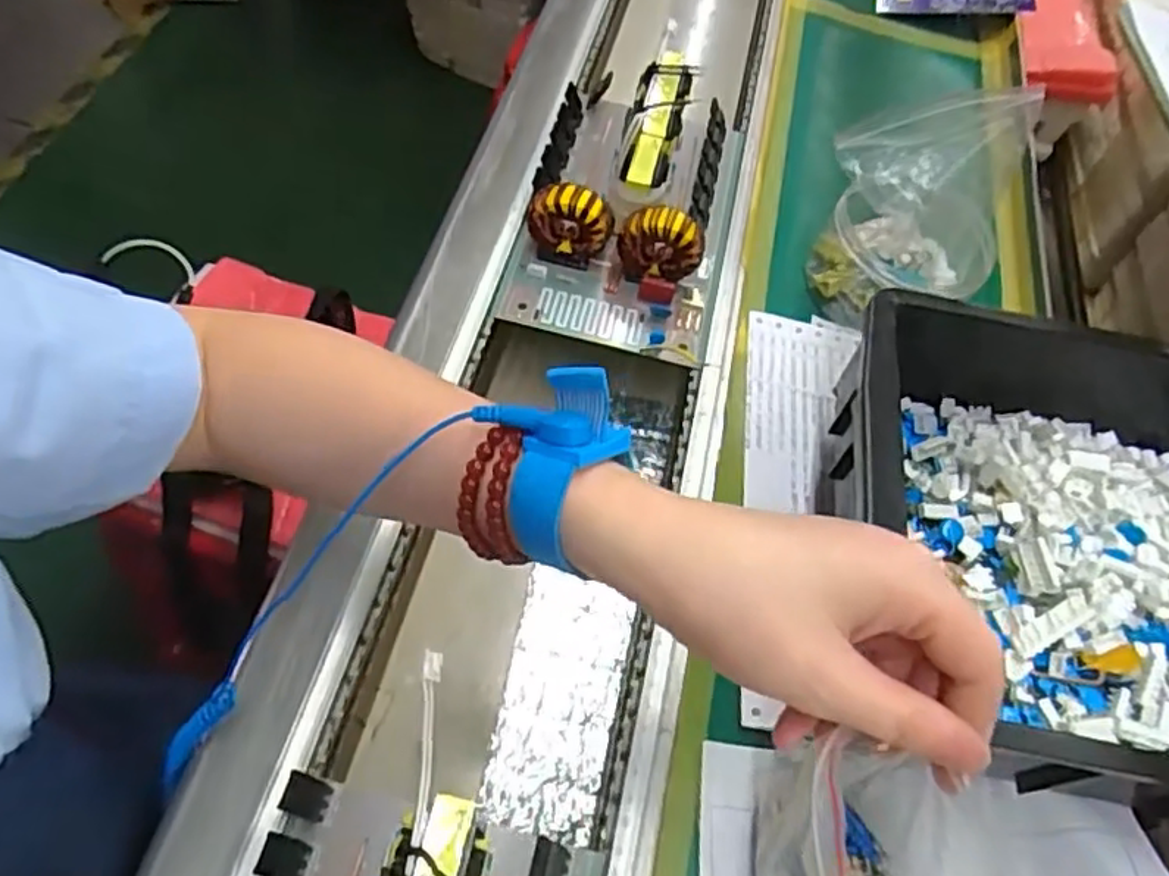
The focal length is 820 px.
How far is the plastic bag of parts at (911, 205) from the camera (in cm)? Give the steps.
Edges: (968, 90), (968, 300)
Physical span: about 12.5 cm
Span in the image = 300 - 90 = 210 px
Depth = focal length * physical span / span in the image = 820 * 12.5 / 210 = 48.8 cm
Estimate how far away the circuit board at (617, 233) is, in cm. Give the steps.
Edges: (674, 59), (601, 344)
Physical span: about 19.6 cm
Span in the image = sqrt((674 - 601)^2 + (344 - 59)^2) = 294 px
Depth = focal length * physical span / span in the image = 820 * 19.6 / 294 = 54.7 cm
